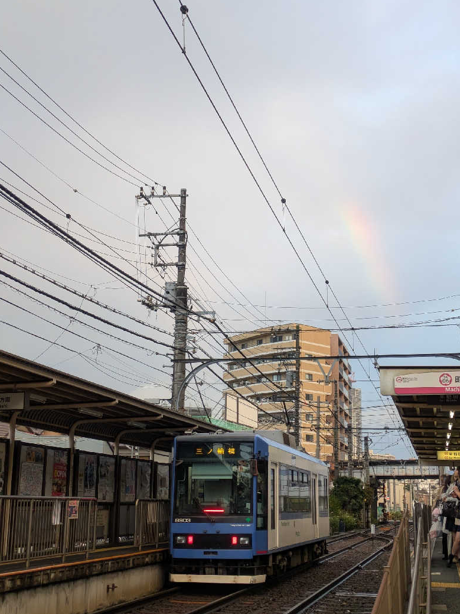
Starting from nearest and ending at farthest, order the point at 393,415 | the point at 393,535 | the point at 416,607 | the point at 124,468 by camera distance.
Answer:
the point at 416,607, the point at 124,468, the point at 393,535, the point at 393,415

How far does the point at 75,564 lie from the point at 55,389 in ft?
8.86

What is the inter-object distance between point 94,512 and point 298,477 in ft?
22.8

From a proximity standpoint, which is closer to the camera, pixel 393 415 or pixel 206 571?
pixel 206 571

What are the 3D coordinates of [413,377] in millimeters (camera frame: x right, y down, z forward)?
(3274, 1258, 13280)

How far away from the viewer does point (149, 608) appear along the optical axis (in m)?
12.3

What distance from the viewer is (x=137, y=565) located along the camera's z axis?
13.7 metres

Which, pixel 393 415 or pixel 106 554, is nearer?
pixel 106 554

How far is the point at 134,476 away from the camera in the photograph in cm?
1733

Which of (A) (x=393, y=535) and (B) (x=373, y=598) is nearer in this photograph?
(B) (x=373, y=598)

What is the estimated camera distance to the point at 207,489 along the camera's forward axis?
49.2 feet

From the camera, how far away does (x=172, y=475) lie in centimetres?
1522

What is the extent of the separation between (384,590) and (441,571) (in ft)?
35.1

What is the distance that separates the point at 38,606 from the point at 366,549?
21.6m

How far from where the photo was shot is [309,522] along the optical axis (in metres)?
19.4

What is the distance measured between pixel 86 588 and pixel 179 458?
4135 millimetres

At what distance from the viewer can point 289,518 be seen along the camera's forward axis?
54.8 feet

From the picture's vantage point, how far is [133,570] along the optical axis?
44.4ft

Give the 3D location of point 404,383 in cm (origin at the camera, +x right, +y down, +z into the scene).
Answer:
(311, 136, 1326)

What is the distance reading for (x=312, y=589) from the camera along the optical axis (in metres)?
15.1

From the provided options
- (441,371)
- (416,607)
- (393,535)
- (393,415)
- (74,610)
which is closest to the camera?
(416,607)

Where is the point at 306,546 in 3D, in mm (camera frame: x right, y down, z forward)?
(2035, 6407, 19854)

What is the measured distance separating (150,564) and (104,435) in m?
3.24
